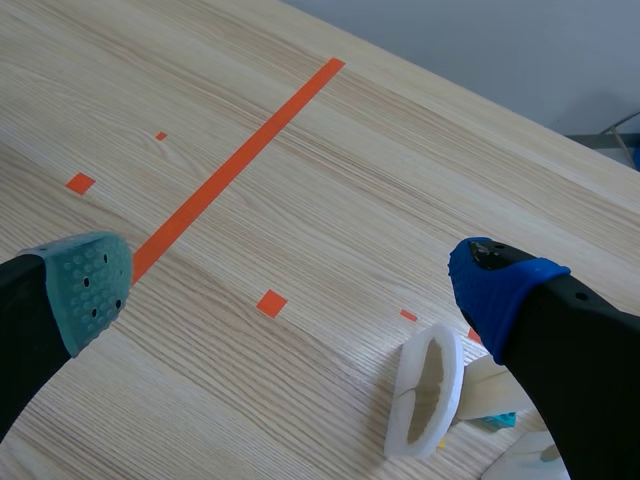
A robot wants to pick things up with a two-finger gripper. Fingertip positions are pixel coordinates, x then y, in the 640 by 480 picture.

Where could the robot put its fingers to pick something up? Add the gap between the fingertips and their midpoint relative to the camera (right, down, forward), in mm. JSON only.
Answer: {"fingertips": [[386, 393], [475, 439]], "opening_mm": 60, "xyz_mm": [65, 110, 240]}

